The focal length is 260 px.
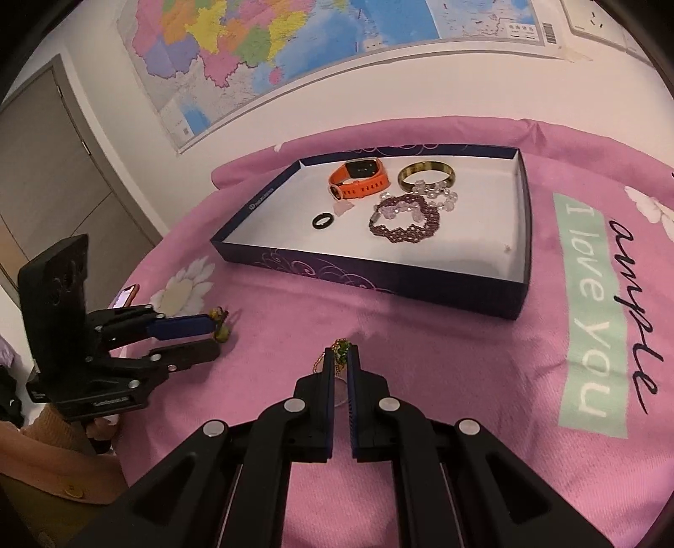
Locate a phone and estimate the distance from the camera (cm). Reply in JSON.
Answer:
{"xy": [127, 295], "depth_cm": 34.9}

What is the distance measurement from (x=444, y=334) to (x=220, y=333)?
170 millimetres

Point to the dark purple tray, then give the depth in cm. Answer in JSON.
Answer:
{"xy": [337, 270], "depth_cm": 17.7}

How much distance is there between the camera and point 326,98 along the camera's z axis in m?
0.327

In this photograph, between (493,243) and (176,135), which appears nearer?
(493,243)

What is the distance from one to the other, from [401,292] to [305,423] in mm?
108

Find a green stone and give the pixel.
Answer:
(342, 351)

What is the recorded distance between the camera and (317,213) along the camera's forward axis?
0.271m

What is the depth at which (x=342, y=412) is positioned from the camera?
0.429ft

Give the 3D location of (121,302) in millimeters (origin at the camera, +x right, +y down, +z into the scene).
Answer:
(-392, 19, 344)

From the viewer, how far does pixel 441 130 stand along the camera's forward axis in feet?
0.889

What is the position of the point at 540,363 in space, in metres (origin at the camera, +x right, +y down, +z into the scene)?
(0.106, 0.038, 0.101)

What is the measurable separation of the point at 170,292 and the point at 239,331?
0.569 feet

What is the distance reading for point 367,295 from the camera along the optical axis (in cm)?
17.5

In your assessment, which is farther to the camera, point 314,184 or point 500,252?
point 314,184

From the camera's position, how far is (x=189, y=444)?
0.055 meters

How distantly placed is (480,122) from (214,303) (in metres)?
0.379

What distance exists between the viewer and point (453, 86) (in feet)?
0.748

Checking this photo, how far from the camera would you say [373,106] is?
1.013ft

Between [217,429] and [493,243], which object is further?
[493,243]
